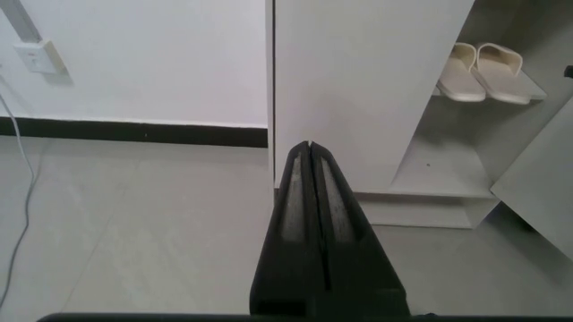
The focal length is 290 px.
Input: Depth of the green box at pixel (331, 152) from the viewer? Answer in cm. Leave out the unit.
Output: not visible
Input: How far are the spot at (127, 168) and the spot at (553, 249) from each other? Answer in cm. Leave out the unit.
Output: 109.8
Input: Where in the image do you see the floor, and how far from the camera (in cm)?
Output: (134, 233), 67.4 cm
